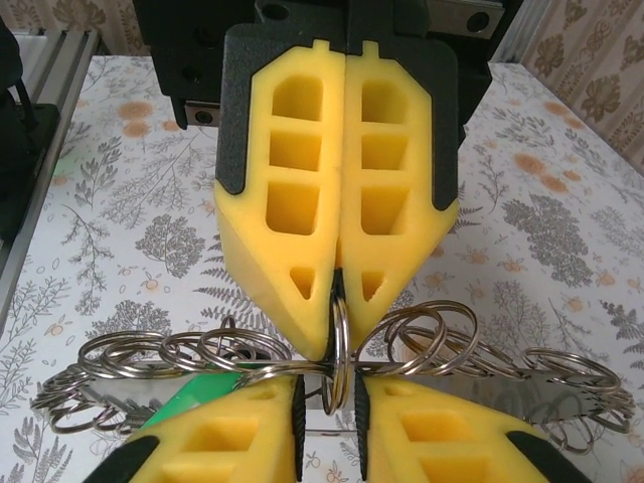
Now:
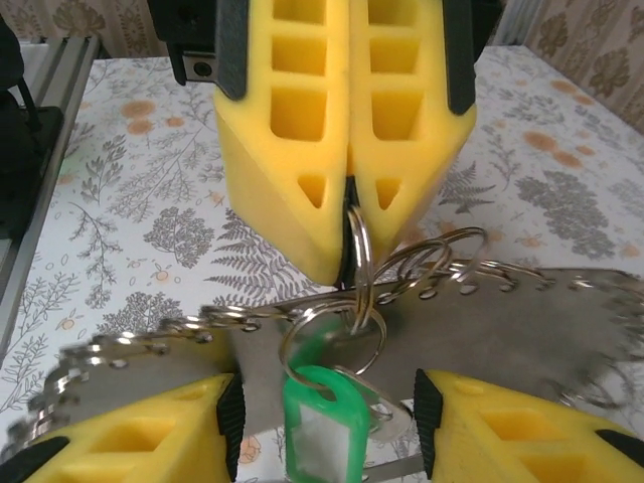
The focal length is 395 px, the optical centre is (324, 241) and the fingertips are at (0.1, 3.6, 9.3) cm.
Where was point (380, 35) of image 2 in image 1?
[372, 132]
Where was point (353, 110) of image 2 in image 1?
[344, 204]
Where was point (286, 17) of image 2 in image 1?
[284, 114]
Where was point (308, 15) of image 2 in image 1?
[305, 113]
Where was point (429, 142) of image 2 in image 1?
[412, 237]
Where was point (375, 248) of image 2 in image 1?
[356, 338]
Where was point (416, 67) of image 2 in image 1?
[404, 163]
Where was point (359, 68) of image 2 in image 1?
[351, 164]
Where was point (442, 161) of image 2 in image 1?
[423, 254]
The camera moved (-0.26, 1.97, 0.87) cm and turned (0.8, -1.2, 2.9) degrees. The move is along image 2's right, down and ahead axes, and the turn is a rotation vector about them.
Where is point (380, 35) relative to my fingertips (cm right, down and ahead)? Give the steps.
Match in image 1: (372, 132)
Lens distortion: small
With the camera's turn undone = (372, 132) rotated by (-0.8, 1.2, -2.9) degrees = (375, 135)
Parallax in y = 135 - 35 = 100 px
Pixels from centre = 135 - 241 = -106 px
Depth = (focal length * move down - pixels from centre * move ahead) / parallax = (395 * 1.97 - (-106) * 0.87) / 100 = (778.15 - (-92.22)) / 100 = 870.37 / 100 = 8.7 cm
Right of the camera = (x - centre x) * depth / focal length = (380 - 324) * 8.7 / 395 = 1.2 cm
Down from the camera = (y - centre y) * depth / focal length = (35 - 241) * 8.7 / 395 = -4.5 cm
Offset = (right, down, depth) - fingertips = (1.2, -4.5, 8.7) - (0.1, 3.6, 9.3) = (1.1, -8.1, -0.6) cm
Would the fingertips close on that exact spot? no
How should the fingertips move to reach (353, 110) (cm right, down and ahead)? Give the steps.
Match in image 1: (344, 204)
Lens distortion: small
With the camera's turn undone = (344, 204) rotated by (-0.8, 1.2, -2.9) degrees = (351, 208)
Parallax in y = 208 - 110 = 98 px
Pixels from centre = 208 - 241 = -33 px
Depth = (focal length * move down - pixels from centre * move ahead) / parallax = (395 * 1.97 - (-33) * 0.87) / 98 = (778.15 - (-28.71)) / 98 = 806.86 / 98 = 8.2 cm
Right of the camera = (x - centre x) * depth / focal length = (353 - 324) * 8.2 / 395 = 0.6 cm
Down from the camera = (y - centre y) * depth / focal length = (110 - 241) * 8.2 / 395 = -2.7 cm
Offset = (right, down, depth) - fingertips = (0.6, -2.7, 8.2) - (0.1, 3.6, 9.3) = (0.5, -6.3, -1.1) cm
Would the fingertips close on that exact spot? no
